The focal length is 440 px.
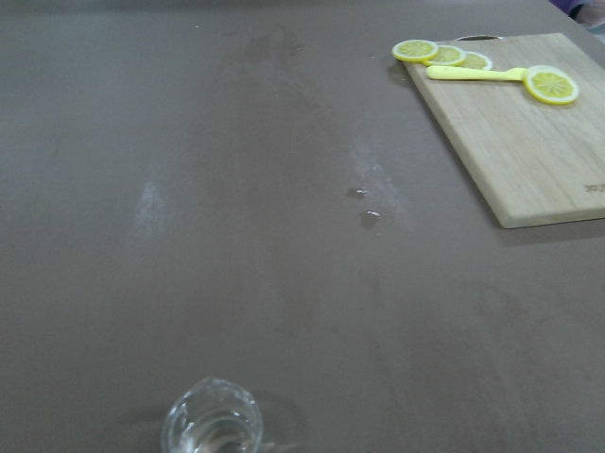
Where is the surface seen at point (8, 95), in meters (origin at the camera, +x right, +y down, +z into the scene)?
(-0.364, -0.160, 0.538)

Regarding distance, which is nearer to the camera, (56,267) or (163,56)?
(56,267)

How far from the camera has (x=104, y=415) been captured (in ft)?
0.923

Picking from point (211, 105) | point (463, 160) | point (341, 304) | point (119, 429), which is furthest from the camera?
point (211, 105)

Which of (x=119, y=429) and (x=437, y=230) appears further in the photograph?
(x=437, y=230)

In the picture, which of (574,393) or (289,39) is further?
(289,39)

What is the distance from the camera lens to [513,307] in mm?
337

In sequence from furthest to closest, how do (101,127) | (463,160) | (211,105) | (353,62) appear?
(353,62) > (211,105) > (101,127) > (463,160)

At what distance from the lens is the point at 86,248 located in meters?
0.375

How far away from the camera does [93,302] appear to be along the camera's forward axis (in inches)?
13.34

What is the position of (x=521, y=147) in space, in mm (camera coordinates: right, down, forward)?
(221, -79, 443)

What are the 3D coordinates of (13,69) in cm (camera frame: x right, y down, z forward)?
(-38.8, -20.9, 58.2)

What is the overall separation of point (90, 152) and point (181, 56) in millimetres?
220

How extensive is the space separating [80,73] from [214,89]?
186 millimetres

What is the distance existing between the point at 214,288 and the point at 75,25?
0.564 m

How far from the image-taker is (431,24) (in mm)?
678

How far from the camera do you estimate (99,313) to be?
1.090 ft

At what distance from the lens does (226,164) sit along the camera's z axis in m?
0.450

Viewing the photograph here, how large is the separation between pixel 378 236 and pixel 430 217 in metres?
0.055

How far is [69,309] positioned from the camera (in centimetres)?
33.5

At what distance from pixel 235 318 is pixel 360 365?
98 mm

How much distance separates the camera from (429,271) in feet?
1.180
